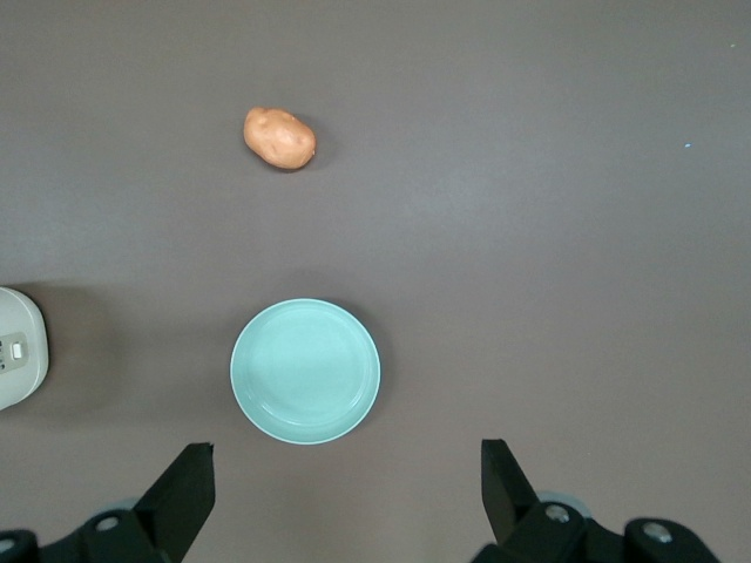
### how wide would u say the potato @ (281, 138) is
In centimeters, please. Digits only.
6.6

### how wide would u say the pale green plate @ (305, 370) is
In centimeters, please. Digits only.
20.0

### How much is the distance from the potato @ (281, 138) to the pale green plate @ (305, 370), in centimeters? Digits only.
30.4

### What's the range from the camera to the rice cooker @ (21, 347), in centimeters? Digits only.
55.3

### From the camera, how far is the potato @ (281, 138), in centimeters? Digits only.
54.8

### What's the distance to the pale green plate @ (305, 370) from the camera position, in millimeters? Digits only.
619

